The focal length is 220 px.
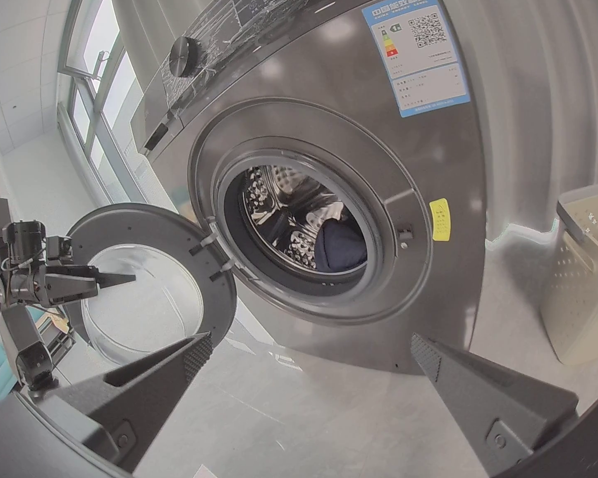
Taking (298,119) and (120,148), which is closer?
(298,119)

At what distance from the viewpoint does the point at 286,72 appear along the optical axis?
19.0 centimetres

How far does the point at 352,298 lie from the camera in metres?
0.38

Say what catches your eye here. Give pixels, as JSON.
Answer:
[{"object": "window", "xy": [98, 67]}]

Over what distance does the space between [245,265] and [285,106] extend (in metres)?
0.37

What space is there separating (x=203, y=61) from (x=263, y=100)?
104mm

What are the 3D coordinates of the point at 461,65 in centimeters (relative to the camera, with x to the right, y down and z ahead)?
(13.7, -14.5, 11.8)

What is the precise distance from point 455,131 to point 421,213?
0.10 metres

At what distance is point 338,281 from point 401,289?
0.511 feet

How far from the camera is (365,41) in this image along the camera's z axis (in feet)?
0.46

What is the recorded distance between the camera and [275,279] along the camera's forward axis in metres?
0.48

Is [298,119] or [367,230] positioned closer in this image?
[298,119]

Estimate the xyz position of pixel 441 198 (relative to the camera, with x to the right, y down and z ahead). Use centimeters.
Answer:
(15.2, -4.2, 19.8)

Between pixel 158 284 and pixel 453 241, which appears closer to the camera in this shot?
pixel 453 241

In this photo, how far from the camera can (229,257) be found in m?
0.50

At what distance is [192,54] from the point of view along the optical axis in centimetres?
20.5

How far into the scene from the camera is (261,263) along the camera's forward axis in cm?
48.8

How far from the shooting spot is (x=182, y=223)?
0.42m
